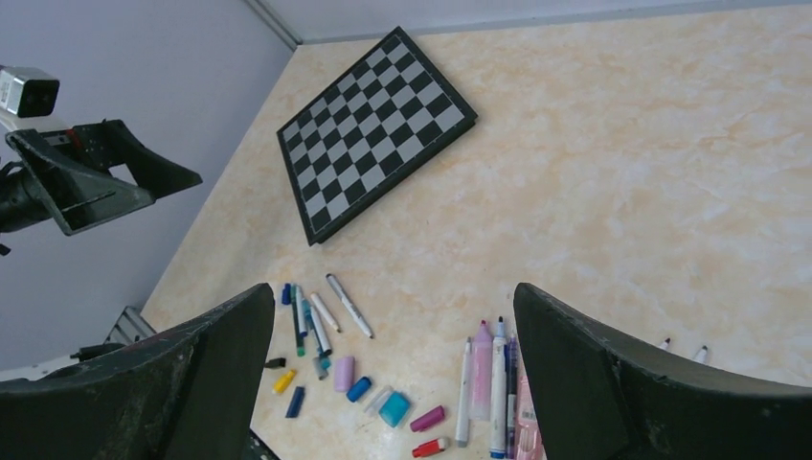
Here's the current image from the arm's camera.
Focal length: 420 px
how much further does the gripper need to advance to be level with the thin white pen @ 461,436
I need it in centimetres.
Answer: 3.2 cm
Is the gripper to the left of the thin white pen @ 461,436 in the image?
[1] Yes
[2] No
Answer: [1] Yes
